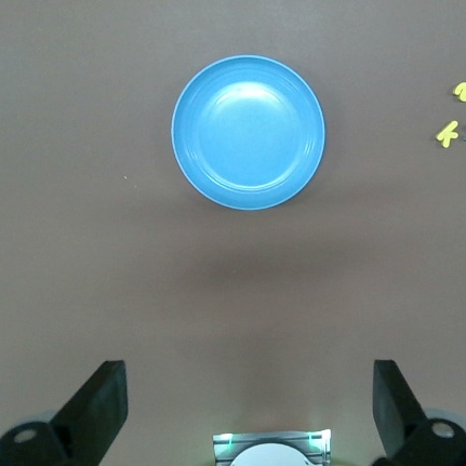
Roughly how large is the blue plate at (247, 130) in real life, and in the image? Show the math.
Physical span ~ 20.0 cm
Opposite edges: (248, 55), (248, 210)
Span in the image = 210 - 55 = 155 px
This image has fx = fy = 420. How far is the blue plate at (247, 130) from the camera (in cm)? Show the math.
Depth = focal length * physical span / span in the image = 420 * 20.0 / 155 = 54.2 cm
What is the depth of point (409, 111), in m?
0.562
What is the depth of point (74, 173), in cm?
57.4
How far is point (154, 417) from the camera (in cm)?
68.2
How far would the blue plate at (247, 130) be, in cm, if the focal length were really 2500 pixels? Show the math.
Depth = focal length * physical span / span in the image = 2500 * 20.0 / 155 = 322.6 cm
